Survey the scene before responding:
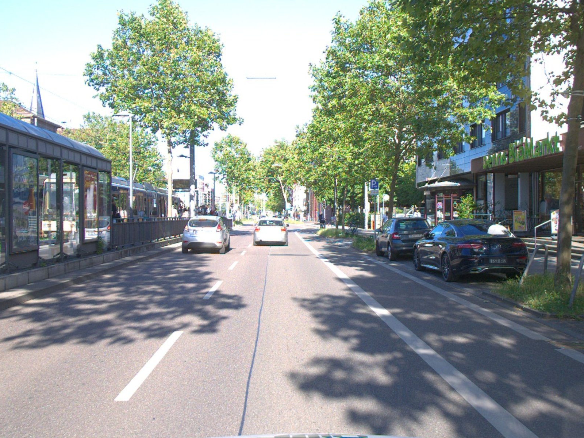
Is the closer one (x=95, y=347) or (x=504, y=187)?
(x=95, y=347)

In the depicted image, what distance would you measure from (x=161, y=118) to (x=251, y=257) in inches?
465

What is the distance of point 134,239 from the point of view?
20.4 meters

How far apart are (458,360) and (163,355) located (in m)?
3.24

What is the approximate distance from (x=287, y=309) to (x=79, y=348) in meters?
3.89

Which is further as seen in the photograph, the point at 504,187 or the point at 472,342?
the point at 504,187

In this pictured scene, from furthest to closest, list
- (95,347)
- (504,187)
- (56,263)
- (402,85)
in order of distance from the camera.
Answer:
(504,187) → (402,85) → (56,263) → (95,347)

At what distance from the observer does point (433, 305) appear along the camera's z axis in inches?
414

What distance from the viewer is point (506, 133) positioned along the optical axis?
35.5 meters

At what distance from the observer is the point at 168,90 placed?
31.7 m

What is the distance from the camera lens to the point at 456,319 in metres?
9.19

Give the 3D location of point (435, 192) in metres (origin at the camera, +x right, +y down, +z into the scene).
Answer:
(11.33, -1.95, 46.43)

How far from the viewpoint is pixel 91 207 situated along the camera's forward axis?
15603 millimetres

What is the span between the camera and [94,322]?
328 inches

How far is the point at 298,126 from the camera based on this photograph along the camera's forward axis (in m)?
49.4

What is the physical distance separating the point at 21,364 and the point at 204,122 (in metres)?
26.1

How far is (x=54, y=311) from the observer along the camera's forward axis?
29.8 ft

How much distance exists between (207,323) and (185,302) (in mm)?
2059

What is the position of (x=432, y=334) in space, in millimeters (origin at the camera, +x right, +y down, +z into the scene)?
(1884, 1481, 7926)

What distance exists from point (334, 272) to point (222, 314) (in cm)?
738

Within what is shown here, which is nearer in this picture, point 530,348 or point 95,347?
point 95,347

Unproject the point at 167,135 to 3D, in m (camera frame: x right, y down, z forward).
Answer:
(-6.88, -4.36, 32.49)

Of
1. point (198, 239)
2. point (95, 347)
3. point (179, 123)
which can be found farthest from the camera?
point (179, 123)
